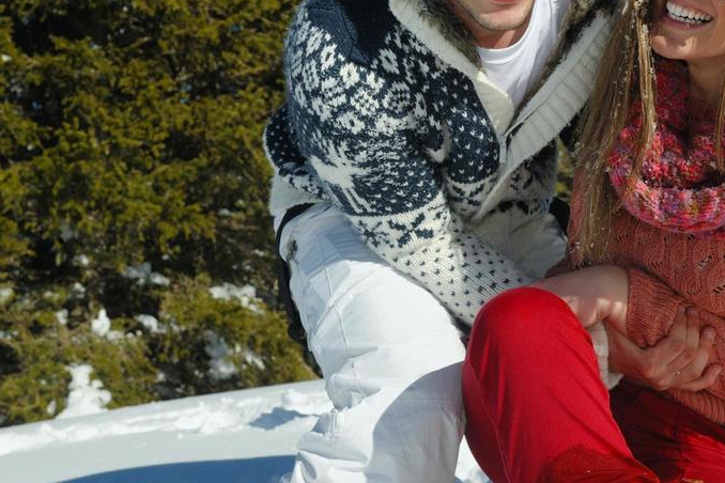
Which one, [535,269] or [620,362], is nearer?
[620,362]

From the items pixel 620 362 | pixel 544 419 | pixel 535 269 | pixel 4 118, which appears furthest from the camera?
pixel 4 118

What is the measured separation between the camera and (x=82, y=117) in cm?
638

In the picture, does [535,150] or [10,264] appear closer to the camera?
[535,150]

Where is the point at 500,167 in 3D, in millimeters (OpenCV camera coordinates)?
(269, -147, 1931)

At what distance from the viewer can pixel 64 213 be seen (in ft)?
21.1

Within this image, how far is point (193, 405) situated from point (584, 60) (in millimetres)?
2158

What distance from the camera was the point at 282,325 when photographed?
712cm

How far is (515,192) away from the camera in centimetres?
208

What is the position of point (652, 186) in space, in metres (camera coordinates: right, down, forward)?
(0.47, -0.09, 1.61)

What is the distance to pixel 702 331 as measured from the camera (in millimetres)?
1680

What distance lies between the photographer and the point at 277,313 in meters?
7.29

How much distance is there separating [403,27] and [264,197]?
17.9 ft

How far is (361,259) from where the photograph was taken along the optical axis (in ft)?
6.26

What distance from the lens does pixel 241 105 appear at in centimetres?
676

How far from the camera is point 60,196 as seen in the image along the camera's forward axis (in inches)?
252

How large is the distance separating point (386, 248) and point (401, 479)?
46cm

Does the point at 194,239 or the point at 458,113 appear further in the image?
the point at 194,239

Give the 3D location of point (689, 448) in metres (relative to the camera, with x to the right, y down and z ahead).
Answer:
(0.57, 0.36, 1.80)

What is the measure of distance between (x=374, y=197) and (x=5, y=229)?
192 inches

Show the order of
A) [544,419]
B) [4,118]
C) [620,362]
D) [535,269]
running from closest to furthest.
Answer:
1. [544,419]
2. [620,362]
3. [535,269]
4. [4,118]

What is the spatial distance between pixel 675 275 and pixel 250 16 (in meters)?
5.48

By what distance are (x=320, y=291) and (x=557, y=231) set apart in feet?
1.93
